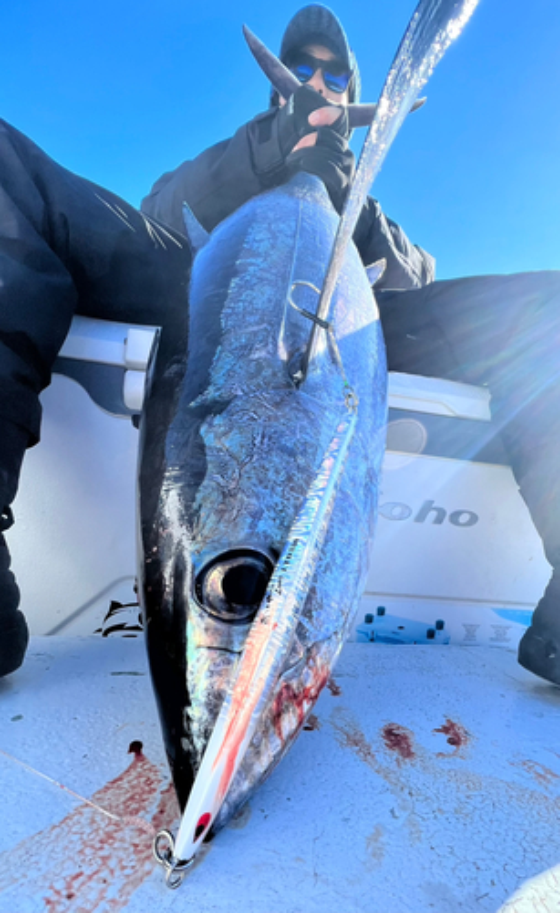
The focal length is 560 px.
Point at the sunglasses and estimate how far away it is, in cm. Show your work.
Position in the image: (327, 68)
Opposite edges: (287, 64), (349, 81)
Size in pixels = √((349 − 287)² + (81 − 64)²) = 64 px
True size ≈ 12.3 cm
Distance = focal length × true size / size in pixels = 560 × 12.3 / 64 = 107.6 cm
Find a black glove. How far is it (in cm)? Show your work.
Position in the image: (287, 134)
Opposite edges: (252, 167), (323, 97)
Size in pixels = √((323 − 252)² + (167 − 97)²) = 100 px
True size ≈ 14.8 cm
Distance = focal length × true size / size in pixels = 560 × 14.8 / 100 = 82.9 cm
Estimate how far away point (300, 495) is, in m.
0.364
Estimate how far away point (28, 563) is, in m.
0.644
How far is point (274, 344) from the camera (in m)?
0.422
